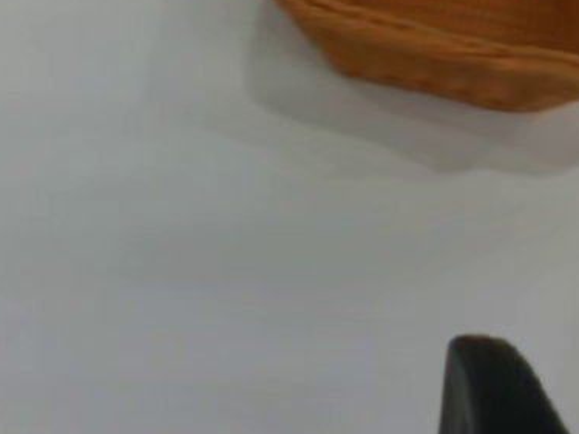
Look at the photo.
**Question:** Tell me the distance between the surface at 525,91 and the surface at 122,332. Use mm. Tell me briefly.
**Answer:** The distance from the surface at 525,91 to the surface at 122,332 is 249 millimeters.

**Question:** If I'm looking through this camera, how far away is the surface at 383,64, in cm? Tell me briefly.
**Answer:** The surface at 383,64 has a depth from the camera of 52.2 centimeters.

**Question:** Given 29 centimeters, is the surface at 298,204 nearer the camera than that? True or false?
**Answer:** False.

